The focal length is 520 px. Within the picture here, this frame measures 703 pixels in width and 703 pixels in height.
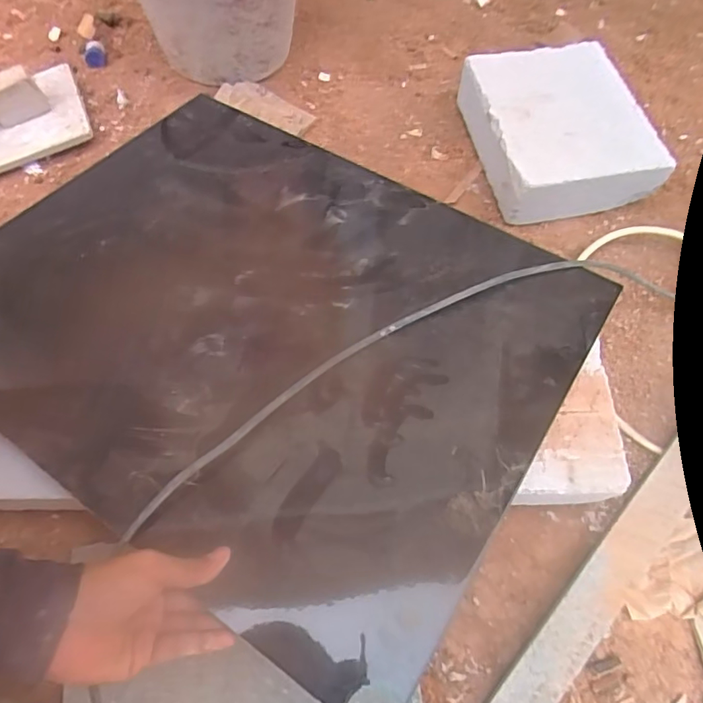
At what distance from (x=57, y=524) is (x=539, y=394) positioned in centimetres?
48.7

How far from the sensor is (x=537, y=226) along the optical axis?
27.19 inches

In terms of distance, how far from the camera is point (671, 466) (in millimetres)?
548

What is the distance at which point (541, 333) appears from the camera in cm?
51.2

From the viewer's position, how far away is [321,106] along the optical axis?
31.76 inches

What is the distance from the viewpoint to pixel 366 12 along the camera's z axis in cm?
91.6

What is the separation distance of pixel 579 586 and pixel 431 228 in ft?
1.292

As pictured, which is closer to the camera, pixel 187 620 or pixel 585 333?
pixel 187 620

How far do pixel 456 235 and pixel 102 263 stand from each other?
0.386m

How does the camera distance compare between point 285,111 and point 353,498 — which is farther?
point 285,111

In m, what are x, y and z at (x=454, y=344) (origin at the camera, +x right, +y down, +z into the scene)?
(0.100, -0.007, 0.500)

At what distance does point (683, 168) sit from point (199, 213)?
660 mm

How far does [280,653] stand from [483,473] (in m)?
0.206

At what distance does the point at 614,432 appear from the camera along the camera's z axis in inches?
19.31

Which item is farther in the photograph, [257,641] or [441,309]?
[441,309]

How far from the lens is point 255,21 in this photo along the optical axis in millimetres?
708

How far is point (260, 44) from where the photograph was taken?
0.751m

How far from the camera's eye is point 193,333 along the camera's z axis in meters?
0.502

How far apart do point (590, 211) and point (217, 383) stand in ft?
1.762

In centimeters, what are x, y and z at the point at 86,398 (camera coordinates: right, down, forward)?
(-24.0, 4.3, 47.1)

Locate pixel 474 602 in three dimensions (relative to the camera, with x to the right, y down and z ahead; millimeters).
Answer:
(120, 244, 504)

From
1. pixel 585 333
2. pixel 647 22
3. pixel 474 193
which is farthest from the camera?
pixel 647 22

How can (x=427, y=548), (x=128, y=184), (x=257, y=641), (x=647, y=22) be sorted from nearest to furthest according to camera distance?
1. (x=257, y=641)
2. (x=427, y=548)
3. (x=128, y=184)
4. (x=647, y=22)
